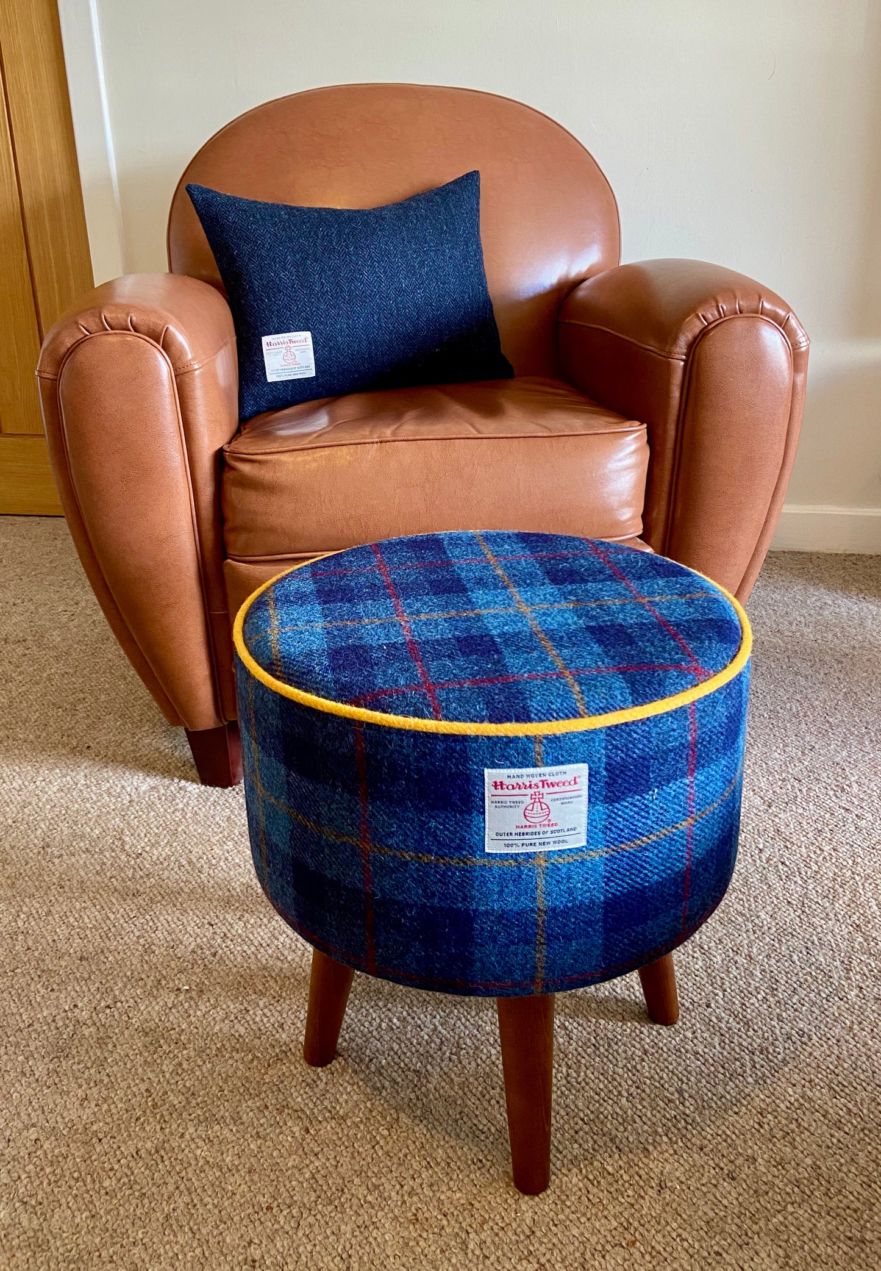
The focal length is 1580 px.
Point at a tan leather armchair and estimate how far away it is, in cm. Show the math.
Location: (407, 459)
Edge pixels: (57, 472), (788, 313)
Size in pixels = √((788 − 57)² + (472 − 313)²) = 748 px
True size ≈ 84.2 cm
Depth = focal length × true size ÷ size in pixels = 1580 × 84.2 ÷ 748 = 177.9 cm
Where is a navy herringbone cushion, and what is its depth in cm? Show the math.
Location: (355, 294)
Edge pixels: (225, 286), (489, 301)
Size in pixels = √((489 − 225)² + (301 − 286)²) = 264 px
True size ≈ 33.2 cm
Depth = focal length × true size ÷ size in pixels = 1580 × 33.2 ÷ 264 = 198.7 cm
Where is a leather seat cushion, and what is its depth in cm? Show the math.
Location: (432, 469)
Edge pixels: (222, 485), (646, 450)
Size in pixels = √((646 − 222)² + (485 − 450)²) = 425 px
True size ≈ 47.0 cm
Depth = focal length × true size ÷ size in pixels = 1580 × 47.0 ÷ 425 = 174.7 cm
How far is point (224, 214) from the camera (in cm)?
195.6
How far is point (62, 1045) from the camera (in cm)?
146.3
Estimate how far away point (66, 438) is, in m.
1.672
